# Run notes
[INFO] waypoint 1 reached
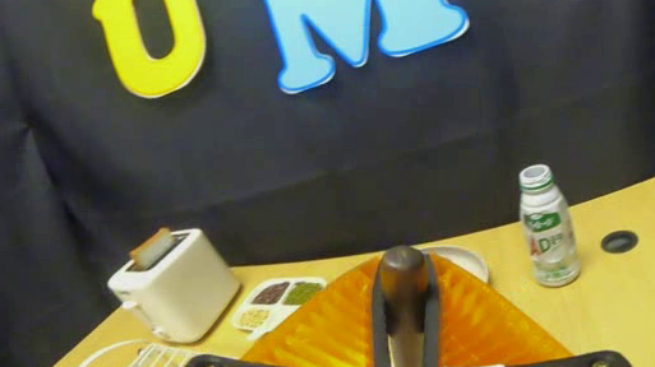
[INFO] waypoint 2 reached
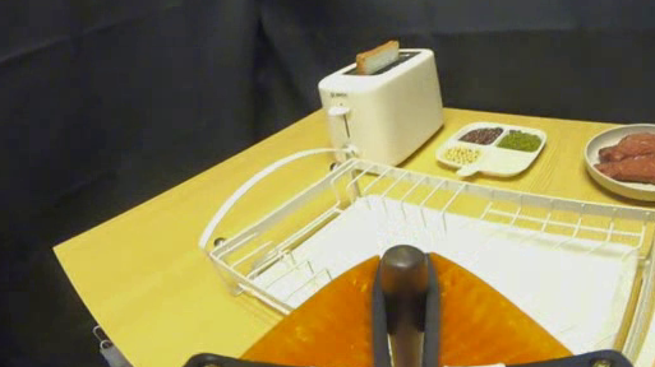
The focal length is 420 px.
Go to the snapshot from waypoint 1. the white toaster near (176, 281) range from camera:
0.678 meters.
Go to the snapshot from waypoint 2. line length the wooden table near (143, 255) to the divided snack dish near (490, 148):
0.561 meters.
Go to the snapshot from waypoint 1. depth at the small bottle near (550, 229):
0.437 meters.
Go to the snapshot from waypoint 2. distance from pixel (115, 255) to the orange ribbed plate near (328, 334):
0.561 meters.
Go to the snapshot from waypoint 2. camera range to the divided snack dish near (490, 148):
0.636 meters.
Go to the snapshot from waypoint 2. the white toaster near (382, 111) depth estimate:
0.612 meters.
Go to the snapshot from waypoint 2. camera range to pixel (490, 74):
0.781 meters.
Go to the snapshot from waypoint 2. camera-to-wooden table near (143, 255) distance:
0.555 meters.
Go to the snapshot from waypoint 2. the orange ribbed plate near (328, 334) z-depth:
0.106 meters.
